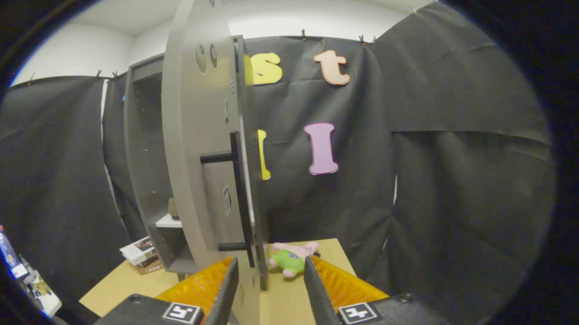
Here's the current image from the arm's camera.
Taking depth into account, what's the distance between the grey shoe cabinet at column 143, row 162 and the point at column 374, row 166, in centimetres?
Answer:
113.2 centimetres
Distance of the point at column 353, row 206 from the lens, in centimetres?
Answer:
109.6 centimetres
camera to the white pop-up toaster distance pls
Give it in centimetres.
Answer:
I don't see any white pop-up toaster in this image.
